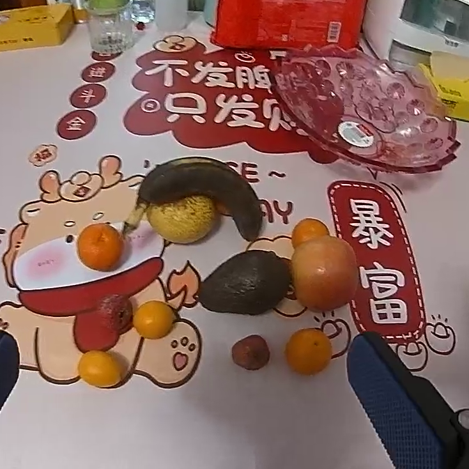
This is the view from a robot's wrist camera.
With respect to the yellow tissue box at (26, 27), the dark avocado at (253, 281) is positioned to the right in the frame.
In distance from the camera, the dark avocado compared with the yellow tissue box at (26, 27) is closer.
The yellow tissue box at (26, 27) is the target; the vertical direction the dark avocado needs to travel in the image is up.
